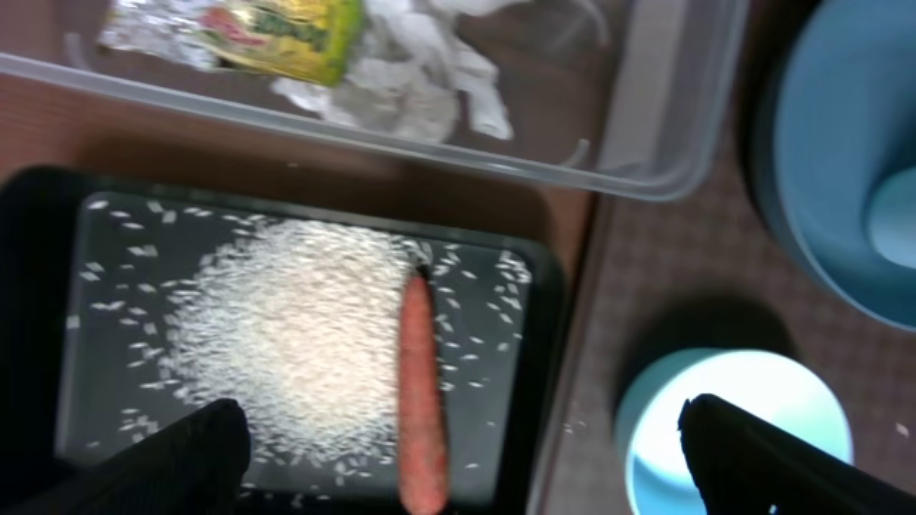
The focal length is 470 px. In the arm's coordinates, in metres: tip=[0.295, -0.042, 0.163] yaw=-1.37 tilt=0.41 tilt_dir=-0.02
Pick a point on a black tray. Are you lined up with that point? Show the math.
Black tray: pixel (43, 198)
Spot straight below the gripper: (432, 303)
Error right in the image ≈ -0.192 m
Error up in the image ≈ 0.053 m
Image right, in the arm's axes = (cos(yaw), sin(yaw)) = (cos(-1.37), sin(-1.37)) = (0.199, -0.980)
Image up, in the arm's axes = (-sin(yaw), cos(yaw)) = (0.980, 0.199)
Move = error right × image right + error up × image up = -0.192 × (0.199, -0.980) + 0.053 × (0.980, 0.199) = (0.014, 0.199) m
New position = tip + move = (0.295, -0.042) + (0.014, 0.199) = (0.309, 0.157) m
Distance to move = √(0.014² + 0.199²) = 0.199 m
Lined up (within 0.02 m)? 0.199 ≥ 0.02, so no
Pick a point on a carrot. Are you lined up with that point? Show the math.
Carrot: pixel (421, 429)
Spot straight below the gripper: (432, 303)
Error right in the image ≈ -0.006 m
Error up in the image ≈ -0.066 m
Image right, in the arm's axes = (cos(yaw), sin(yaw)) = (cos(-1.37), sin(-1.37)) = (0.199, -0.980)
Image up, in the arm's axes = (-sin(yaw), cos(yaw)) = (0.980, 0.199)
Move = error right × image right + error up × image up = -0.006 × (0.199, -0.980) + (-0.066) × (0.980, 0.199) = (-0.066, -0.007) m
New position = tip + move = (0.295, -0.042) + (-0.066, -0.007) = (0.229, -0.049) m
Distance to move = √((-0.066)² + (-0.007)²) = 0.066 m
Lined up (within 0.02 m)? 0.066 ≥ 0.02, so no
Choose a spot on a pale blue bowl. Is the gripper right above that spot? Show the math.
Pale blue bowl: pixel (845, 122)
Spot straight below the gripper: (432, 303)
Error right in the image ≈ 0.245 m
Error up in the image ≈ 0.105 m
Image right, in the arm's axes = (cos(yaw), sin(yaw)) = (cos(-1.37), sin(-1.37)) = (0.199, -0.980)
Image up, in the arm's axes = (-sin(yaw), cos(yaw)) = (0.980, 0.199)
Move = error right × image right + error up × image up = 0.245 × (0.199, -0.980) + 0.105 × (0.980, 0.199) = (0.152, -0.219) m
New position = tip + move = (0.295, -0.042) + (0.152, -0.219) = (0.447, -0.261) m
Distance to move = √(0.152² + (-0.219)²) = 0.267 m
Lined up (within 0.02 m)? 0.267 ≥ 0.02, so no
